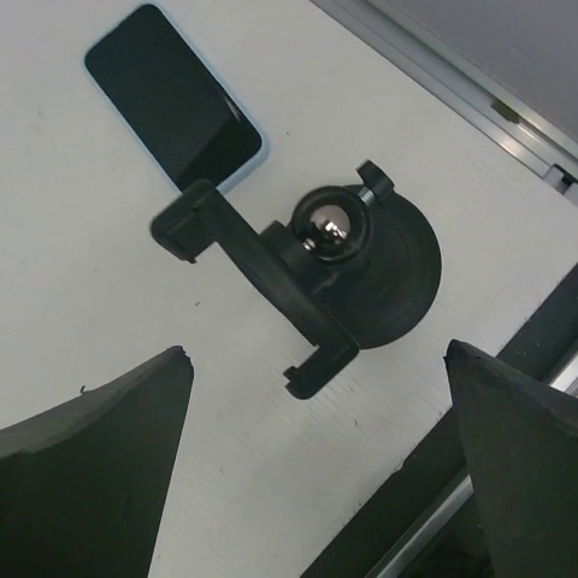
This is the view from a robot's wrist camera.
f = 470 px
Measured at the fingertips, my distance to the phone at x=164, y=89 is 264 mm.
